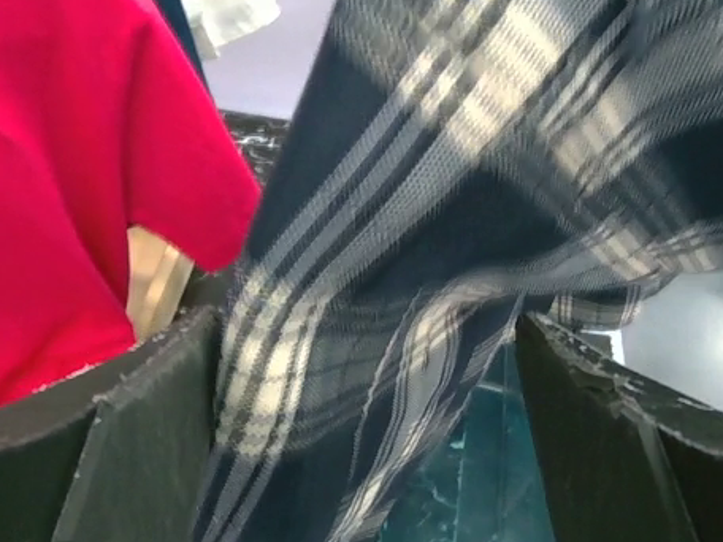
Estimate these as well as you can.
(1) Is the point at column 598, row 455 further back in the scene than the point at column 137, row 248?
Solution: Nope.
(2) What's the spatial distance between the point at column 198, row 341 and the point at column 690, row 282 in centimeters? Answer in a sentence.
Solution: I get 81 cm.
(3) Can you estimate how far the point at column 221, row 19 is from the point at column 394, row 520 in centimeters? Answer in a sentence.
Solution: I'd say 50 cm.
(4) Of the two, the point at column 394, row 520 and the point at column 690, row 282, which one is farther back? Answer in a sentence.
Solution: The farther one is the point at column 690, row 282.
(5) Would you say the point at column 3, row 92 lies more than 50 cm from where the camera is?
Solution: Nope.
